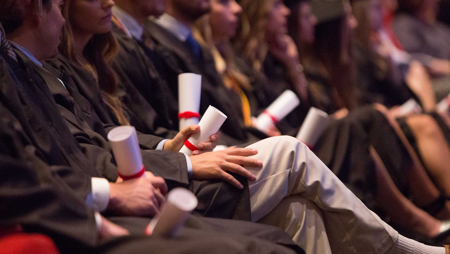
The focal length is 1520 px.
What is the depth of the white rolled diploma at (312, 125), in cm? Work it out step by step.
Opposite edges: (321, 110), (304, 143)
True size ≈ 11.8 cm
Size in pixels = √((321 − 304)² + (143 − 110)²) = 37 px
Depth = focal length × true size / size in pixels = 1520 × 11.8 / 37 = 484.8 cm
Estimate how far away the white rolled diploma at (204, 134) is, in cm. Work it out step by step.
Opposite edges: (219, 110), (188, 156)
True size ≈ 15.8 cm
Size in pixels = √((219 − 188)² + (156 − 110)²) = 55 px
Depth = focal length × true size / size in pixels = 1520 × 15.8 / 55 = 436.7 cm
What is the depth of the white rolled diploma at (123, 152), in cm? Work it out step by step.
Opposite edges: (119, 126), (132, 178)
True size ≈ 14.3 cm
Size in pixels = √((132 − 119)² + (178 − 126)²) = 54 px
Depth = focal length × true size / size in pixels = 1520 × 14.3 / 54 = 402.5 cm
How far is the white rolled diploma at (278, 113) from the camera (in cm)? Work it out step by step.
Opposite edges: (257, 129), (295, 93)
True size ≈ 17.4 cm
Size in pixels = √((295 − 257)² + (129 − 93)²) = 52 px
Depth = focal length × true size / size in pixels = 1520 × 17.4 / 52 = 508.6 cm
